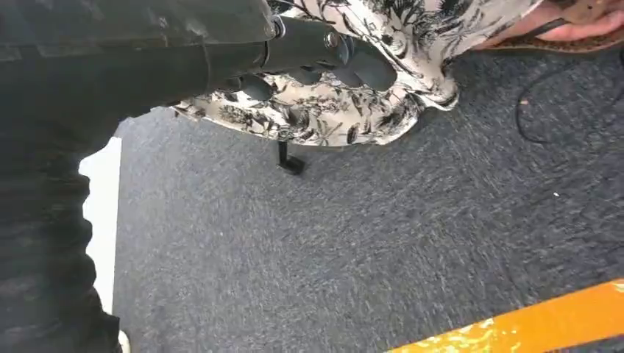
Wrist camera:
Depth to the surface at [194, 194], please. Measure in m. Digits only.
1.233
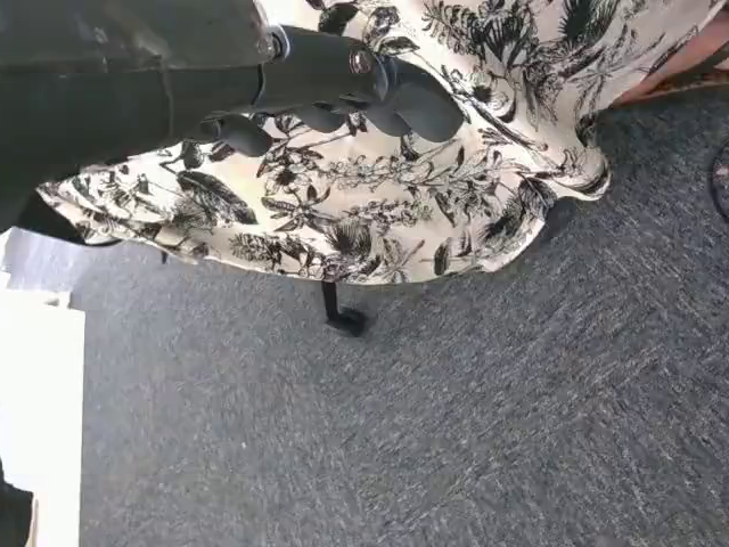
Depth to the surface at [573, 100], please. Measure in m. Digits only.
0.400
